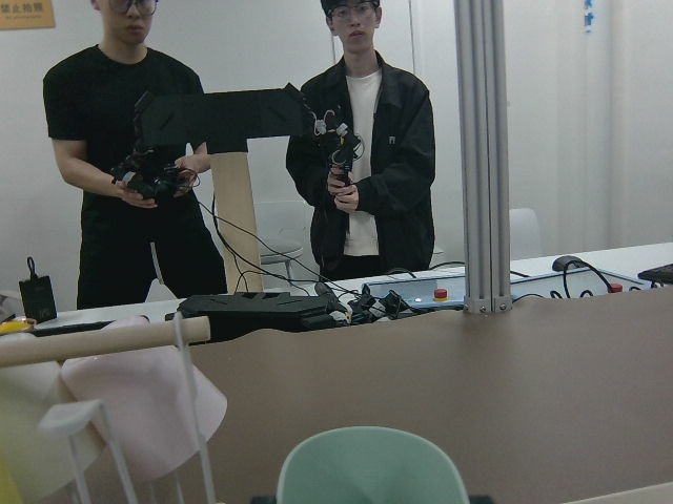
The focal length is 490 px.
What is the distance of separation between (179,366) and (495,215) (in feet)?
1.787

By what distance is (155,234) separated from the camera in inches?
69.18

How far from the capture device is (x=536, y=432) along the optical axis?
0.439m

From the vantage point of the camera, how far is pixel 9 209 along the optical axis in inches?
94.15

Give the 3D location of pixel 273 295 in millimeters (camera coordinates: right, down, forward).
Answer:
(-114, 74, 879)

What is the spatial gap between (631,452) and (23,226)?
271.8 centimetres

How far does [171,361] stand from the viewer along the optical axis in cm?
30.3

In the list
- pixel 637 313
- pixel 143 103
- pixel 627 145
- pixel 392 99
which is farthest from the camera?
pixel 627 145

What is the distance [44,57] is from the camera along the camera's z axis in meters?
2.315

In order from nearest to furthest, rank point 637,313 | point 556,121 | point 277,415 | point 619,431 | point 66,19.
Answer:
point 619,431 → point 277,415 → point 637,313 → point 66,19 → point 556,121

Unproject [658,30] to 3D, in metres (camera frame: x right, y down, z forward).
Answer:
(1.558, -1.086, 2.351)

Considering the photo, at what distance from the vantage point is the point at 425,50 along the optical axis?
8.547ft

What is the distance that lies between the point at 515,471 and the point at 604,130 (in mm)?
2655

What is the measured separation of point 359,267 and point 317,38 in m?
1.428

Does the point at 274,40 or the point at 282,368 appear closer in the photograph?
the point at 282,368

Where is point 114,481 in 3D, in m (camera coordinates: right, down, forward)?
(-0.189, 0.193, 0.414)

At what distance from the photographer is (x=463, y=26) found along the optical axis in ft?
2.205

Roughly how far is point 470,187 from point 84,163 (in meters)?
1.286

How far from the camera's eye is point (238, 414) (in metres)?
0.512

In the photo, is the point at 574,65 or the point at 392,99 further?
the point at 574,65

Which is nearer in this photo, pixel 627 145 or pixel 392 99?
pixel 392 99

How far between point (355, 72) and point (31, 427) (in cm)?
157.5

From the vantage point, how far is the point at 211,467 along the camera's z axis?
423mm
